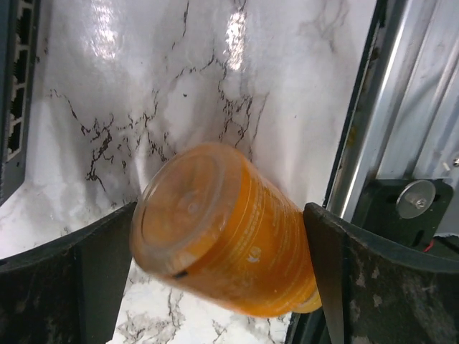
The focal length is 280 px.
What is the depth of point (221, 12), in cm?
12.4
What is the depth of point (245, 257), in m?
0.11
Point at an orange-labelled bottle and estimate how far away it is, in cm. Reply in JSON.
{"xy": [217, 233], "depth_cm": 10.0}
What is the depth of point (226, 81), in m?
0.14
